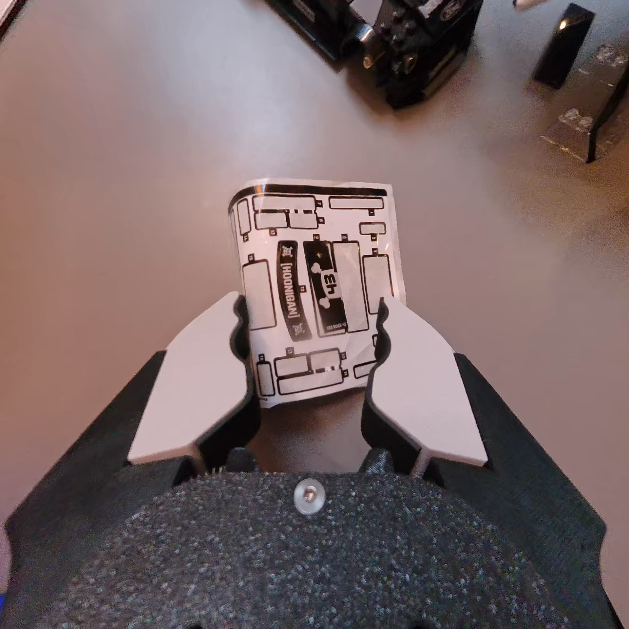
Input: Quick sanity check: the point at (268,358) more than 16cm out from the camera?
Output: No
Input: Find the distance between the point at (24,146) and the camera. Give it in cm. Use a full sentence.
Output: The point at (24,146) lies at roughly 14.6cm from the camera.
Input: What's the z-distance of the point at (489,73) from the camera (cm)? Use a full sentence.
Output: The depth of the point at (489,73) is 15.2cm.
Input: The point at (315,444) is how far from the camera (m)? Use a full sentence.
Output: In camera coordinates, the point at (315,444) has a depth of 0.141m.
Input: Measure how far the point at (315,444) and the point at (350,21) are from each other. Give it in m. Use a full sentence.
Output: The estimated distance from the point at (350,21) to the point at (315,444) is 0.216m.
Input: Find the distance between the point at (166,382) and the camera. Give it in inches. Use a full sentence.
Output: The depth of the point at (166,382) is 3.0in.
